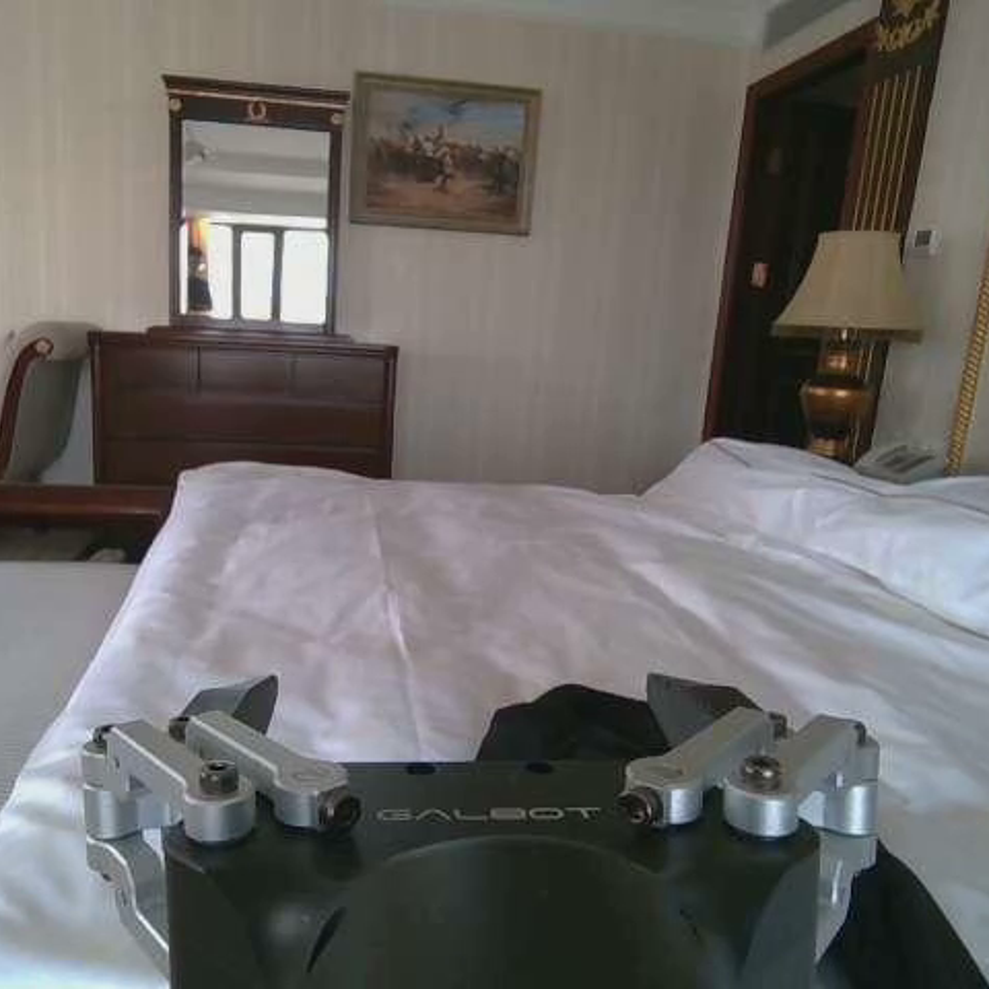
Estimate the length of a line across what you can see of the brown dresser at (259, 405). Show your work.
True size: about 112.1 cm
Endpoints: (95, 405), (392, 405)
Size in pixels = 392 - 95 = 297 px
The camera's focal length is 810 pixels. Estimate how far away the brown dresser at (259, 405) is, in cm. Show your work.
Depth = focal length * true size / size in pixels = 810 * 112.1 / 297 = 305.7 cm
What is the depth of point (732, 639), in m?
0.913
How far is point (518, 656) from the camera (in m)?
0.832
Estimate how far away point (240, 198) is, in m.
3.359
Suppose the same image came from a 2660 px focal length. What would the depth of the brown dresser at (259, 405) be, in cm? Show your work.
Depth = focal length * true size / size in pixels = 2660 * 112.1 / 297 = 1004.0 cm
